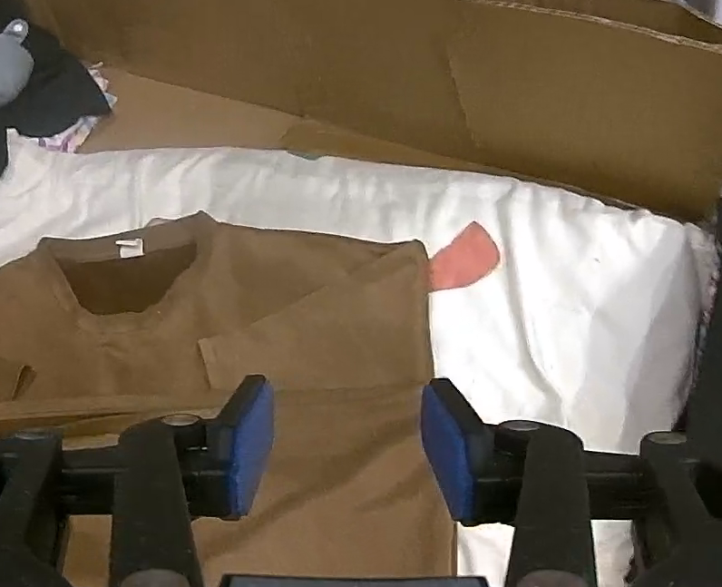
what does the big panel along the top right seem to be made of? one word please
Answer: cardboard
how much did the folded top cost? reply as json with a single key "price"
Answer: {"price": "can't tell from the photo"}
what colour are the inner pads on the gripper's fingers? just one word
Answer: blue
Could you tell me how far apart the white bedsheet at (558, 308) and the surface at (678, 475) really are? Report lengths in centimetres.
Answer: The vector from the white bedsheet at (558, 308) to the surface at (678, 475) has a length of 44.3 cm.
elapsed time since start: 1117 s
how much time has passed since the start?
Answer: 1117 seconds have passed since the start.
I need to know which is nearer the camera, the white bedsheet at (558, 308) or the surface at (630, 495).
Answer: When the white bedsheet at (558, 308) and the surface at (630, 495) are compared by distance to the camera, the closer is the surface at (630, 495).
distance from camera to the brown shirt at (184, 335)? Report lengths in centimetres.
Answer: From the look of it, the brown shirt at (184, 335) is 56.6 cm from the camera.
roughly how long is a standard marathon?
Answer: about 42.2 kilometres
